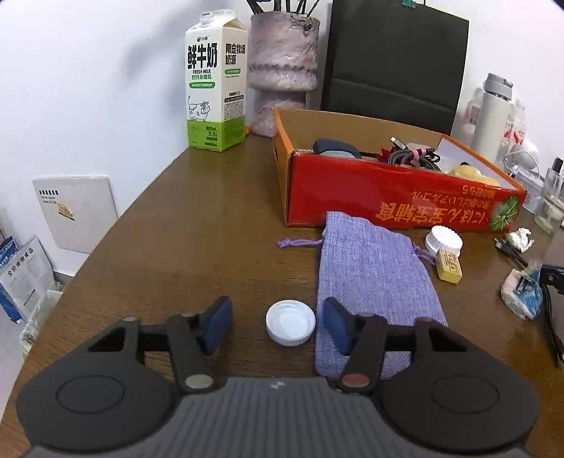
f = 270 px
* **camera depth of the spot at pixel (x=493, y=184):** 27.0 centimeters.
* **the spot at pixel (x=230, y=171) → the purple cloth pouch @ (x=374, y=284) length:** 24.1 centimeters.
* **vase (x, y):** (x=282, y=69)
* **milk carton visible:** True.
